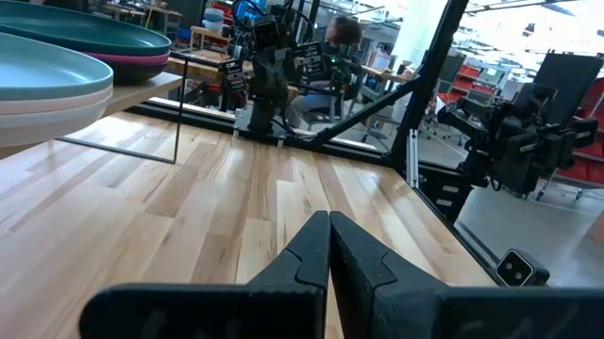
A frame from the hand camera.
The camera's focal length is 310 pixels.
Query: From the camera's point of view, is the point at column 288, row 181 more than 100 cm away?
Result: no
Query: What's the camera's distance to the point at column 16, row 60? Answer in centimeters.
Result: 25.9 cm
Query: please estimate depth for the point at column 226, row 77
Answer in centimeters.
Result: 56.9 cm
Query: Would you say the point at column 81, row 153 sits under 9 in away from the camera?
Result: no
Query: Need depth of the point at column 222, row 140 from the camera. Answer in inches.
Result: 26.9 in
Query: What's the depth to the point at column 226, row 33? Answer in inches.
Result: 88.2 in
